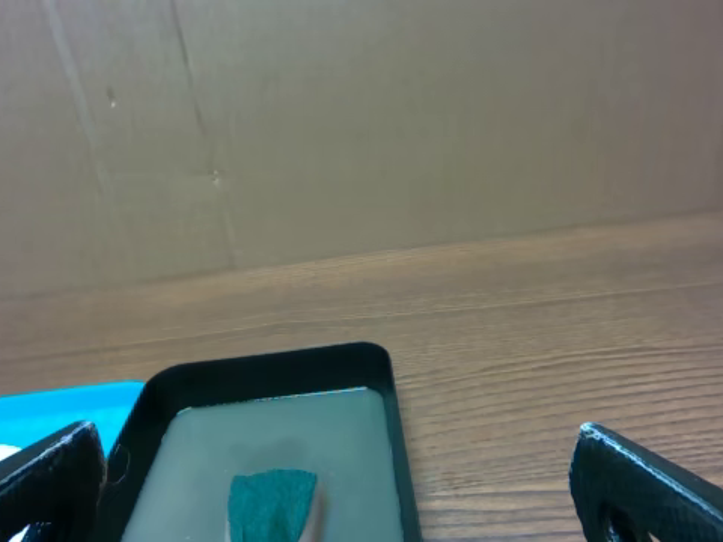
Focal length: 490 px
- deeper of the cardboard wall located at (461, 122) and the surface at (408, 347): the cardboard wall located at (461, 122)
- the surface at (401, 475) depth (from camera): 28.7 cm
- sensor-to-black tray located at (264, 369) distance: 37.9 cm
- the surface at (716, 274) distance to camera: 49.0 cm
- the surface at (401, 475) → the surface at (408, 347) length: 16.3 cm
